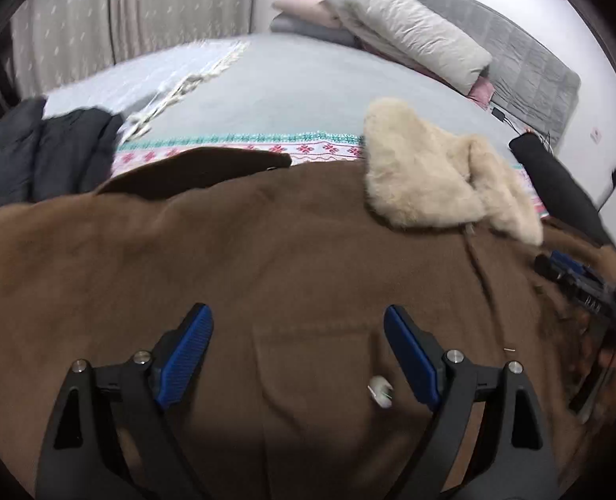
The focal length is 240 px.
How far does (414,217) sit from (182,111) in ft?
1.060

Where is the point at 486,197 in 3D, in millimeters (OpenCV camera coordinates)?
(196, -56, 208)

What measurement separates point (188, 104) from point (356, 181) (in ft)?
0.933

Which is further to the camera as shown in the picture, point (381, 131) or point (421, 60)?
point (421, 60)

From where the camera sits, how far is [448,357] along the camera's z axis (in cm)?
7.0

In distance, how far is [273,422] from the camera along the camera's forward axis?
86mm

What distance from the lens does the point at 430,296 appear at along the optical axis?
0.452ft

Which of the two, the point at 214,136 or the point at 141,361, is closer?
the point at 141,361

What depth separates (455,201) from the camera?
180 mm

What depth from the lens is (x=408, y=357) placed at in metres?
0.083

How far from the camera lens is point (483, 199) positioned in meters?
0.208

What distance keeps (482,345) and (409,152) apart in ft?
0.523

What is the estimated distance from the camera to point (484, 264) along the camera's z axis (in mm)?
159

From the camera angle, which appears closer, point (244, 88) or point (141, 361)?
point (141, 361)

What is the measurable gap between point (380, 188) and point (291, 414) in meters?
0.150

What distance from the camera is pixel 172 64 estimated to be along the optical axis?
425mm

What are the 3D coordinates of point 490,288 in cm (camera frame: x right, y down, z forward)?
(14.0, 3.0, 14.5)
